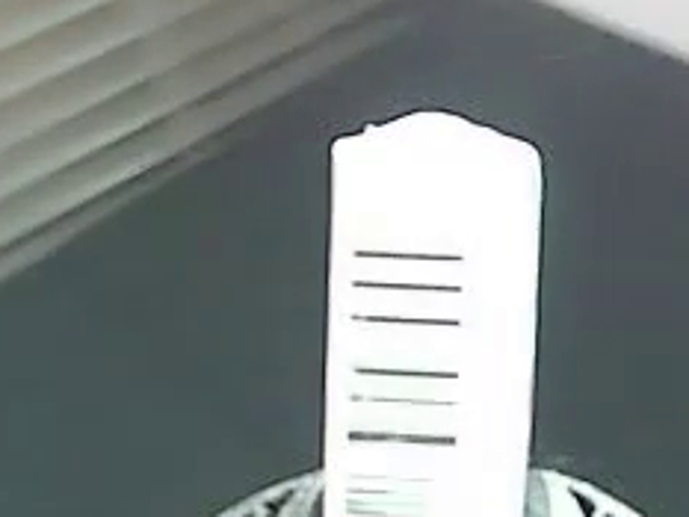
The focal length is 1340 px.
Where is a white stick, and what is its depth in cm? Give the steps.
Location: (415, 341)
Edges: (324, 504), (522, 510)
Apparent size = √((522 − 324)² + (510 − 504)²) = 198 px
Physical size ≈ 1.8 cm
Distance = focal length × physical size / apparent size = 1340 × 1.8 / 198 = 12.2 cm
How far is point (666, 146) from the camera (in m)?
0.646
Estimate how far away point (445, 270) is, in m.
0.123
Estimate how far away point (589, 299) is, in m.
0.571
